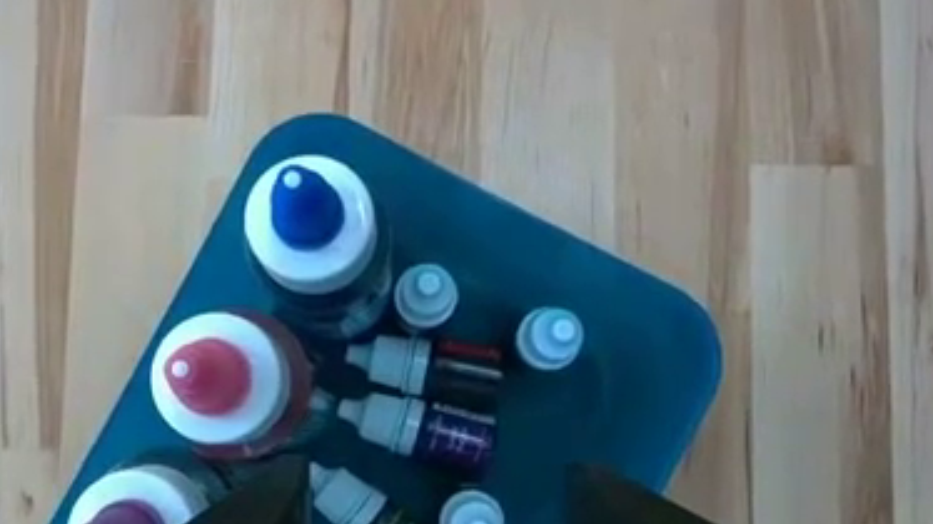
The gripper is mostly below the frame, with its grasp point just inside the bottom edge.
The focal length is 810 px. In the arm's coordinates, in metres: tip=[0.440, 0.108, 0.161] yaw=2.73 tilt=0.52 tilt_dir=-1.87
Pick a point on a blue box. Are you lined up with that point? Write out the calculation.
Blue box: pixel (657, 355)
Going straight down, the gripper lands at: (443, 503)
Error right in the picture ≈ 0.056 m
Error up in the picture ≈ 0.037 m
Picture right, in the arm's axes = (cos(yaw), sin(yaw)) = (cos(2.73), sin(2.73)) = (-0.916, 0.400)
Picture up, in the arm's axes = (-sin(yaw), cos(yaw)) = (-0.400, -0.916)
Move = error right × picture right + error up × picture up = 0.056 × (-0.916, 0.400) + 0.037 × (-0.400, -0.916) = (-0.066, -0.011) m
Goal = tip + move = (0.440, 0.108) + (-0.066, -0.011) = (0.374, 0.097) m
Distance to move = √((-0.066)² + (-0.011)²) = 0.067 m
Lined up (within 0.02 m)? 0.067 ≥ 0.02, so no
